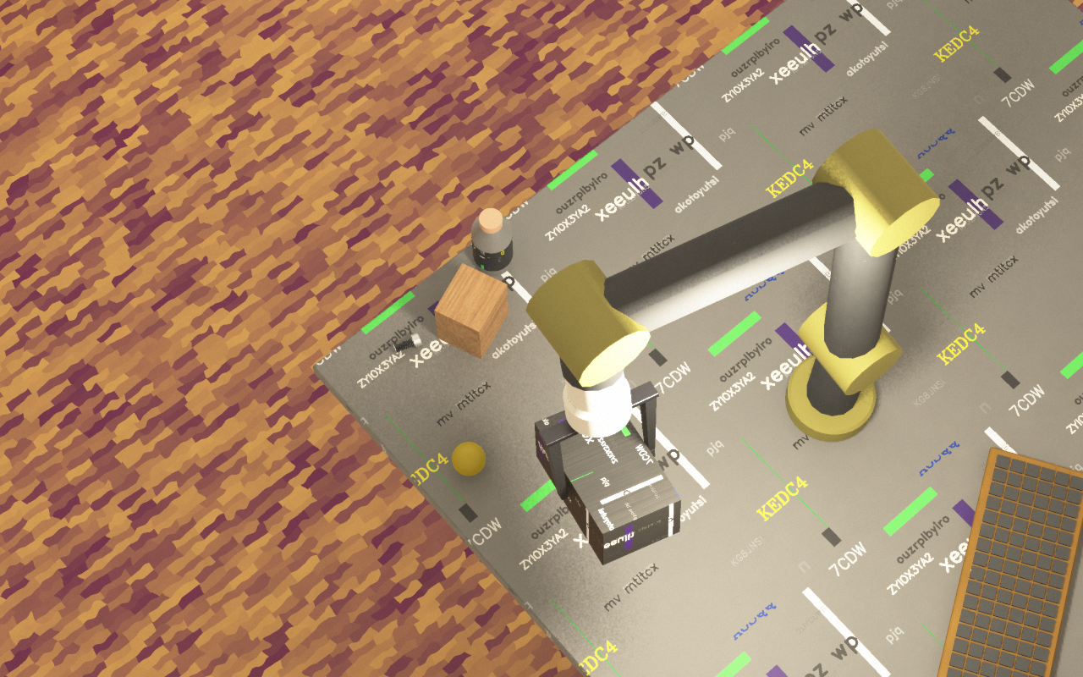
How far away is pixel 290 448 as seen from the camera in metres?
3.472

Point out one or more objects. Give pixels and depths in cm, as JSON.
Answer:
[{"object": "ball", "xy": [469, 459], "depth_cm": 242.2}, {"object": "bottle", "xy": [492, 243], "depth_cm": 248.6}]

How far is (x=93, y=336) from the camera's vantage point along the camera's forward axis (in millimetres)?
3560

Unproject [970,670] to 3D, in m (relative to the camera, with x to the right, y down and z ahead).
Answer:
(0.517, 0.400, 2.339)

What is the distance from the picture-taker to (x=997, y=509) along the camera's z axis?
7.935ft

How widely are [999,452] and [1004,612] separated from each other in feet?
0.684

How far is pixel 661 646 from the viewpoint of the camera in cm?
237.0

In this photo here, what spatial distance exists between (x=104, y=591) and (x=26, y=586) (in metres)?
0.136

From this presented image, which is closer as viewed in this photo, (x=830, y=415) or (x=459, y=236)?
(x=830, y=415)

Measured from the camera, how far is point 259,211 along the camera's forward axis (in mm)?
3659

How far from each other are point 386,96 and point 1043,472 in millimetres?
1735

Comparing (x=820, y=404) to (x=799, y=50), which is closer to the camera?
(x=820, y=404)

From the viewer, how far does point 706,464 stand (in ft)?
8.077

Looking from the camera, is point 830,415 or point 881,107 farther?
point 881,107

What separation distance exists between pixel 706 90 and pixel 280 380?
1.177 meters

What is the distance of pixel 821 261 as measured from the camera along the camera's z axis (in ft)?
8.440

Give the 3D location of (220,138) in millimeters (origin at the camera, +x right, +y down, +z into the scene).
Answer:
(-616, -384, 3721)

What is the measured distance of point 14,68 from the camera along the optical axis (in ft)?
12.415
